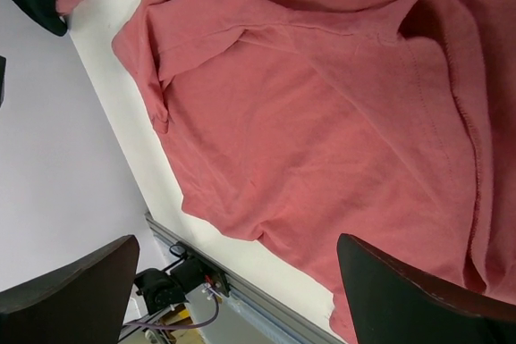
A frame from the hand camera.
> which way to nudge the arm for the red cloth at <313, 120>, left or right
Right
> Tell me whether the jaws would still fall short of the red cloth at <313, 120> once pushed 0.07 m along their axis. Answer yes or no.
Yes
